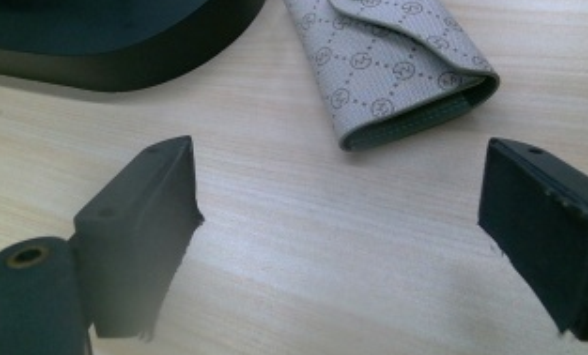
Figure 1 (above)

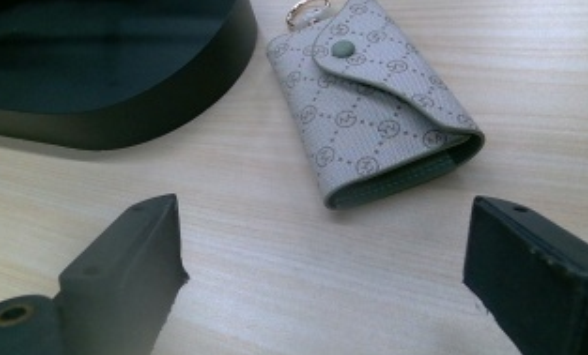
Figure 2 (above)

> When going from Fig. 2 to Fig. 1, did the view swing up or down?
Down.
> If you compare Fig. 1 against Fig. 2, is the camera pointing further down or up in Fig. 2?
Up.
